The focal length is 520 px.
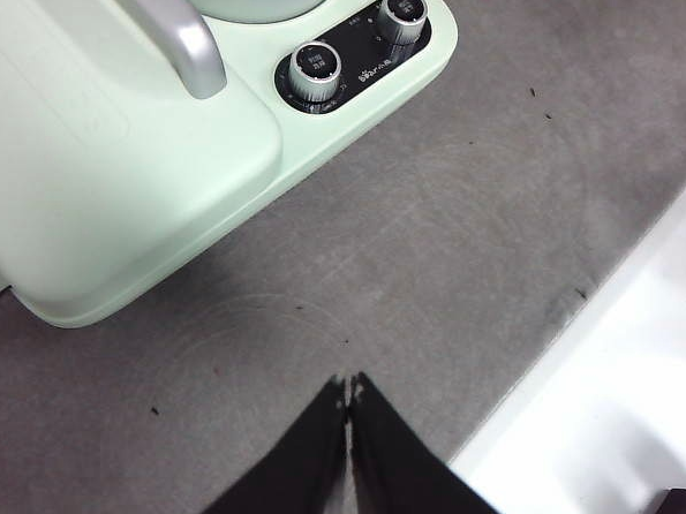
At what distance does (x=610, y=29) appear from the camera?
1.665 feet

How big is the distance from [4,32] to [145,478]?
26.6 centimetres

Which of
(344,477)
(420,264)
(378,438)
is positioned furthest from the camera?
(420,264)

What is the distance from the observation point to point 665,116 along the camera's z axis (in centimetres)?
48.3

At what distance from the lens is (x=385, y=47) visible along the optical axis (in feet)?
1.224

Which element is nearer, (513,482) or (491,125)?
(513,482)

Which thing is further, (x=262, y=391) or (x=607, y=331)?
(x=607, y=331)

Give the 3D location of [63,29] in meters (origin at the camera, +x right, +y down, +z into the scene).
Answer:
(-0.156, -0.128, 0.298)

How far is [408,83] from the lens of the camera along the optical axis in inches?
14.69

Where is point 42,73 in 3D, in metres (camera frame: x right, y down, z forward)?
(-0.163, -0.099, 0.288)

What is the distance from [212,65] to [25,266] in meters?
0.138

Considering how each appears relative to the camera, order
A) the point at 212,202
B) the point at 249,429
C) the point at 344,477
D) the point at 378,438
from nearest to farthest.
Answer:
the point at 378,438, the point at 344,477, the point at 212,202, the point at 249,429

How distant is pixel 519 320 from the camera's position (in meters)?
0.389

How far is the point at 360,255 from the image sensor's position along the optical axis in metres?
0.385

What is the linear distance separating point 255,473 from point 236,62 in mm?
317

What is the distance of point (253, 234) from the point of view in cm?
37.5

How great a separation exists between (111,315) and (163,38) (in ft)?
0.515

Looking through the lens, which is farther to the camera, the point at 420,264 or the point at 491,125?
the point at 491,125

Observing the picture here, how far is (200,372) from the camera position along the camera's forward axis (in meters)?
0.339

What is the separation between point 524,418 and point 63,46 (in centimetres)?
37.0

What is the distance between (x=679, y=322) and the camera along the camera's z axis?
41.1 cm

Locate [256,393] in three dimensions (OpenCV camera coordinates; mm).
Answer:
(-56, 89, 341)

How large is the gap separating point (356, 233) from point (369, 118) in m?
0.084
